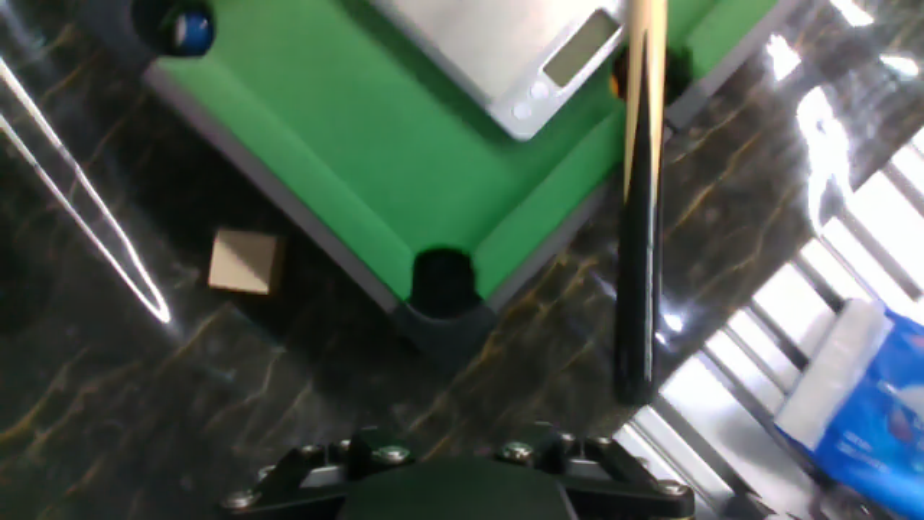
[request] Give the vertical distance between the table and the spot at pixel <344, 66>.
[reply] 52 mm.
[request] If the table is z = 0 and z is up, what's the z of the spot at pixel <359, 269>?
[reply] 69 mm.
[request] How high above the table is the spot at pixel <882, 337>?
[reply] 40 mm.
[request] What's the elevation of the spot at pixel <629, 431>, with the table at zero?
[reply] 0 mm.
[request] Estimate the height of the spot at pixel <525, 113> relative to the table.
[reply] 63 mm.
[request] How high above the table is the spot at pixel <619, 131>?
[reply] 69 mm.
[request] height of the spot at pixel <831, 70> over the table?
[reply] 0 mm.
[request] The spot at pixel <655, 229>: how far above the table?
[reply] 89 mm.
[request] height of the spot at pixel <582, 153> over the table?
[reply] 68 mm.
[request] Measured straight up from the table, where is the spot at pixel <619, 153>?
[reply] 71 mm.
